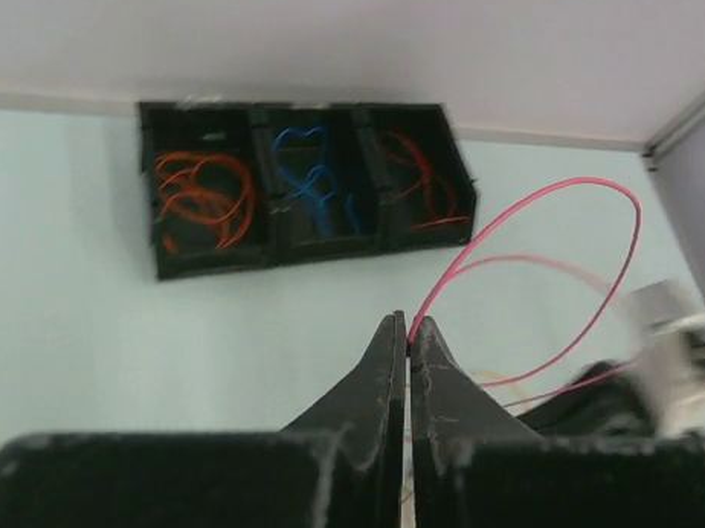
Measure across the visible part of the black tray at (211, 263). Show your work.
True size ≈ 18.2 cm
Edge pixels: (300, 106), (318, 262)
Size in the image = √((318 - 300)² + (262 - 106)²) = 157 px
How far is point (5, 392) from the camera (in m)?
0.51
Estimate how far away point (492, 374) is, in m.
0.70
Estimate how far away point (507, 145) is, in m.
0.91
